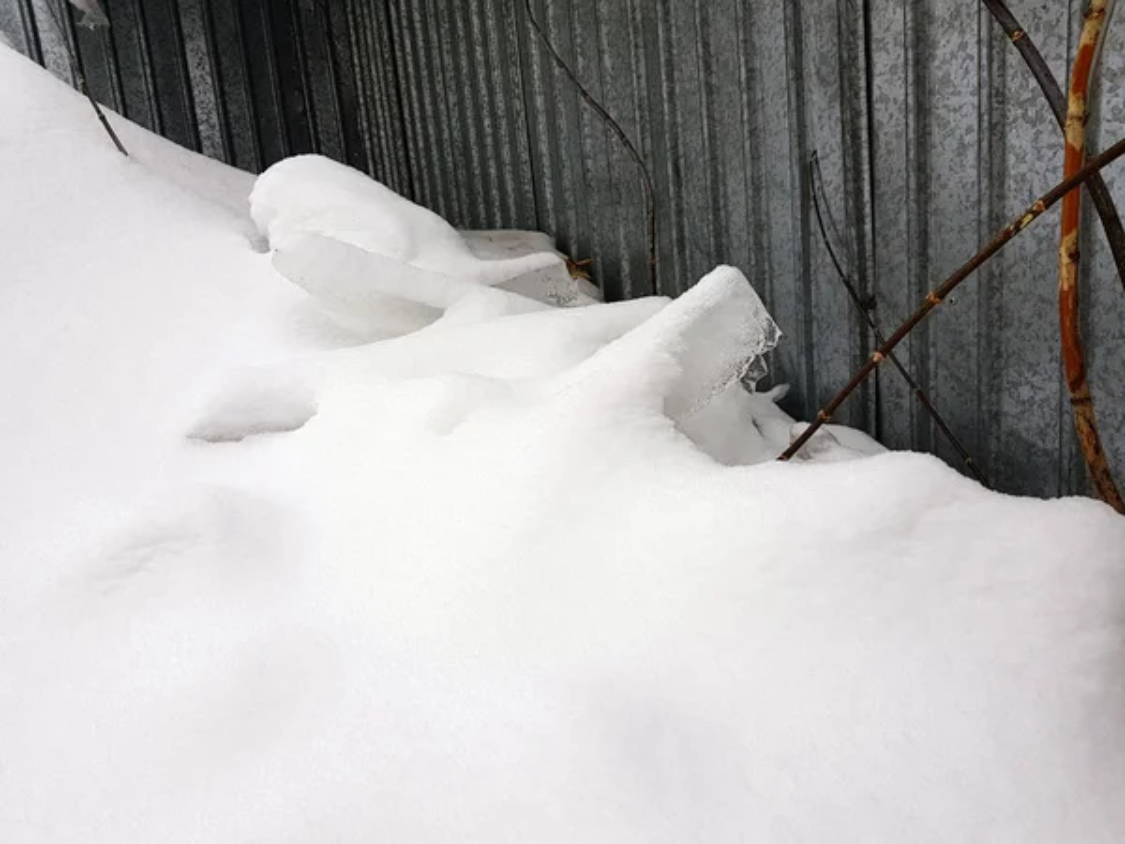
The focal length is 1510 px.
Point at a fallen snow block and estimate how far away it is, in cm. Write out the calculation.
Position in the image: (374, 220)
Endpoints: (257, 182), (561, 265)
Apparent size = sqrt((561 - 257)**2 + (265 - 182)**2) = 315 px
Physical size ~ 49.2 cm
Distance from the camera = focal length * physical size / apparent size = 1510 * 49.2 / 315 = 235.8 cm
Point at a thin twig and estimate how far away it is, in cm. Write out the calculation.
Position in the image: (876, 325)
Endpoints: (809, 164), (989, 486)
Apparent size = sqrt((989 - 809)**2 + (486 - 164)**2) = 369 px
Physical size ~ 47.5 cm
Distance from the camera = focal length * physical size / apparent size = 1510 * 47.5 / 369 = 194.4 cm
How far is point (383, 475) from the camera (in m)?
1.669
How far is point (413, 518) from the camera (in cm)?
159.0
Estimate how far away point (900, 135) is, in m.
1.839
